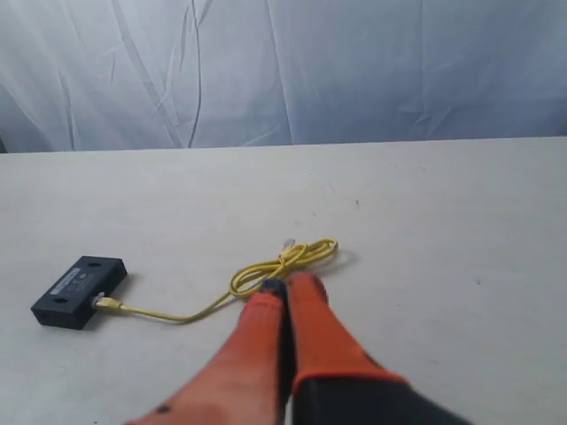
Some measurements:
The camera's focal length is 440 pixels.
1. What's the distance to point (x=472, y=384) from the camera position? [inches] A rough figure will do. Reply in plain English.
The range from the camera to point (x=472, y=384) is 13 in.
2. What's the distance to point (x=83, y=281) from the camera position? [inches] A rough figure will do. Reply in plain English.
The range from the camera to point (x=83, y=281) is 18 in.
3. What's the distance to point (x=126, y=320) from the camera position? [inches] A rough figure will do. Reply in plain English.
The range from the camera to point (x=126, y=320) is 17 in.
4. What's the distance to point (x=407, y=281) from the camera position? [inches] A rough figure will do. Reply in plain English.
The range from the camera to point (x=407, y=281) is 16 in.
